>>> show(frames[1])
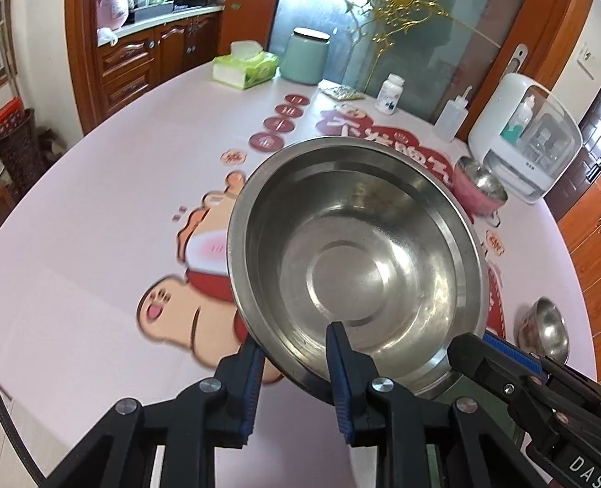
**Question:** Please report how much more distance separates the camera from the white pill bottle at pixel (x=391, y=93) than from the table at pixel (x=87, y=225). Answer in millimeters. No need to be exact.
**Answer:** 316

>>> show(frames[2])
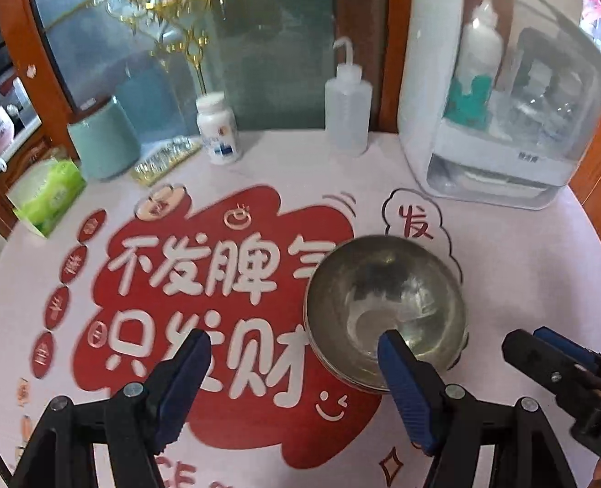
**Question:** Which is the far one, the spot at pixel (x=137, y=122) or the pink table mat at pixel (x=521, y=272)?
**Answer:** spot at pixel (x=137, y=122)

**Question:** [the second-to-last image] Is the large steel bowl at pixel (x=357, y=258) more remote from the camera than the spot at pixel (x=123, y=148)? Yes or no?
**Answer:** no

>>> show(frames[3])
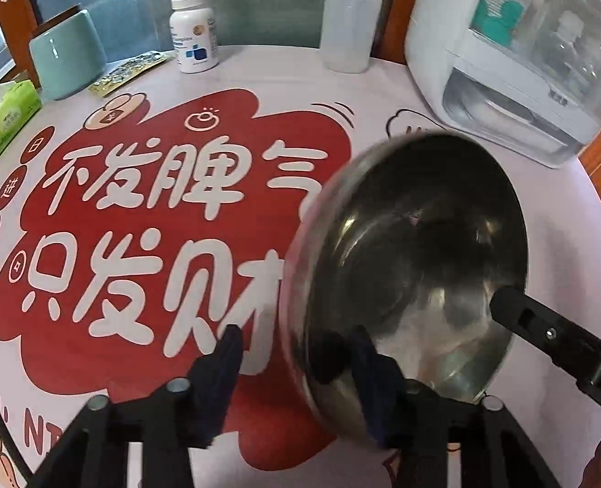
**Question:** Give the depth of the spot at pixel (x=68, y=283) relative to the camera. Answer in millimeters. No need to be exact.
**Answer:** 147

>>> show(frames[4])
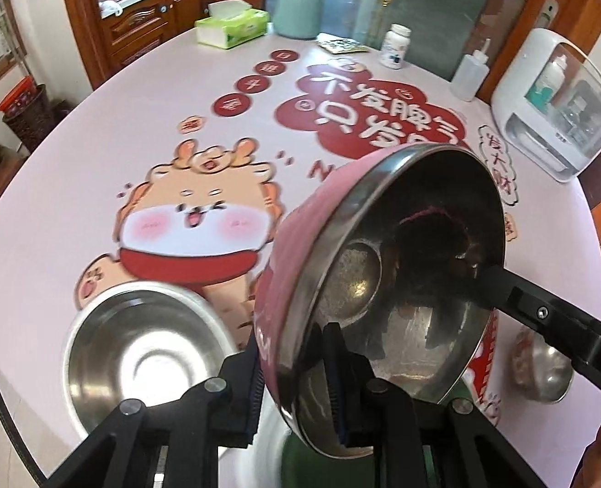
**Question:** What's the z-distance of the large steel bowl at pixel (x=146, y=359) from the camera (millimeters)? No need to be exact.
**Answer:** 203

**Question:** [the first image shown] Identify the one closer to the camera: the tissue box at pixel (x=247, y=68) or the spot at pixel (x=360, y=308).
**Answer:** spot at pixel (x=360, y=308)

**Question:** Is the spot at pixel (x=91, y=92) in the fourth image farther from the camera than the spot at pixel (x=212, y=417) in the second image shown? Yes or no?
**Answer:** yes

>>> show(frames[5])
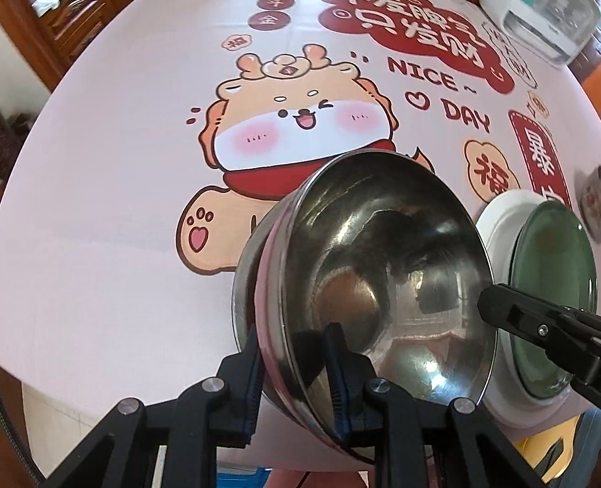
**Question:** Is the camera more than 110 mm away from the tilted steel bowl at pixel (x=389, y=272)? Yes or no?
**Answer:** yes

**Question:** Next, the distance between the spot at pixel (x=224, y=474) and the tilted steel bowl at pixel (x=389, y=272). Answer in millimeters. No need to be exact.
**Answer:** 926

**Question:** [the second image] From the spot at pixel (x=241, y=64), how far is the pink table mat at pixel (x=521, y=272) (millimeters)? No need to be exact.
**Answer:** 494

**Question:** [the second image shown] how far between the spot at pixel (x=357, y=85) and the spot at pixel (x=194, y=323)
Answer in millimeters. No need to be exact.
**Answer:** 330

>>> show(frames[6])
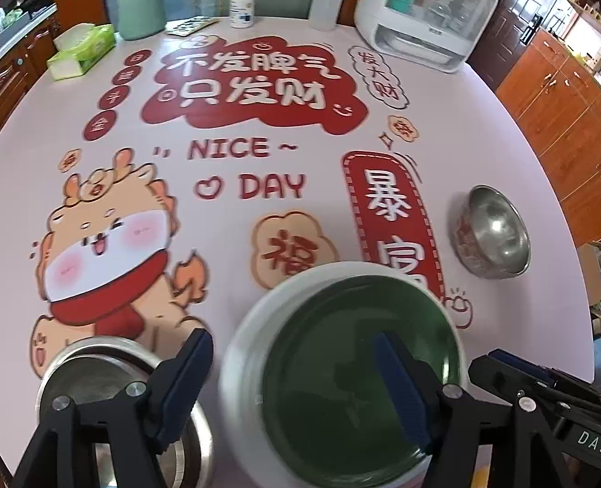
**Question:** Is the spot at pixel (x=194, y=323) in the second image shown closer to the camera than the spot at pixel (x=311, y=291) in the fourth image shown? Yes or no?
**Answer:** no

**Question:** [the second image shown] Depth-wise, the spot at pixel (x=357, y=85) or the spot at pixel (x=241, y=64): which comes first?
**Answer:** spot at pixel (x=357, y=85)

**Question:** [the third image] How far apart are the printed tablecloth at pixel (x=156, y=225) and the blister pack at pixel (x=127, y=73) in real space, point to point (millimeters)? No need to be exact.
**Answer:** 274

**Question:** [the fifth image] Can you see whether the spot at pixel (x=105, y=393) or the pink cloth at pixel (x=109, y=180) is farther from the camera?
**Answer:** pink cloth at pixel (x=109, y=180)

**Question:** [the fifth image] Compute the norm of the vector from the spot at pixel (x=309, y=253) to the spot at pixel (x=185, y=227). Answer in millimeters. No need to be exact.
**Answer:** 116

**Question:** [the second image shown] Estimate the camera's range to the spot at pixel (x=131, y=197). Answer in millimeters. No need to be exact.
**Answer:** 364

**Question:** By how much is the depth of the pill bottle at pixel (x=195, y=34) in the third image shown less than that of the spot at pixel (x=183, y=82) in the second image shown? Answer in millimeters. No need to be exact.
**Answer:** 163

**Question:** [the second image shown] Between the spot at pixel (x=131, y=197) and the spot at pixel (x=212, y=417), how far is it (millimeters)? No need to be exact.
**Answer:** 330

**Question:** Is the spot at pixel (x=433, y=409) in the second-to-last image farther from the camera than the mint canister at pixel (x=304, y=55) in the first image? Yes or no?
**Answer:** no

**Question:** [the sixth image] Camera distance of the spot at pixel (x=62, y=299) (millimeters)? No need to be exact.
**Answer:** 202

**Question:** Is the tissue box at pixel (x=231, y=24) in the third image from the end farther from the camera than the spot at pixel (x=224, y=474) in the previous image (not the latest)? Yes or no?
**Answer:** no

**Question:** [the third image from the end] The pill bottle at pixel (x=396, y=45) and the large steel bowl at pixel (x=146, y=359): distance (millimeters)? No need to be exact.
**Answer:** 659

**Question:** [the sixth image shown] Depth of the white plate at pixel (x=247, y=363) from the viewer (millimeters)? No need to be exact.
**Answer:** 200

